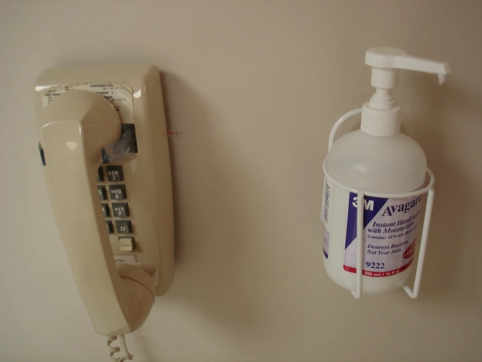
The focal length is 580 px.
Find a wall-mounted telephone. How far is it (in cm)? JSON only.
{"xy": [110, 188], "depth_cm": 49.4}
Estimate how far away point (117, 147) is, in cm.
47.7
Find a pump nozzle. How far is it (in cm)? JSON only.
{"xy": [387, 80], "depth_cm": 43.1}
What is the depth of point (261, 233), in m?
0.551
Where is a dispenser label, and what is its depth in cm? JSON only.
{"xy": [383, 234], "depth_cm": 44.8}
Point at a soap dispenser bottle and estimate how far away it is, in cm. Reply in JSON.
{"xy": [377, 186], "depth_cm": 43.7}
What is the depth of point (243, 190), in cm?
53.3
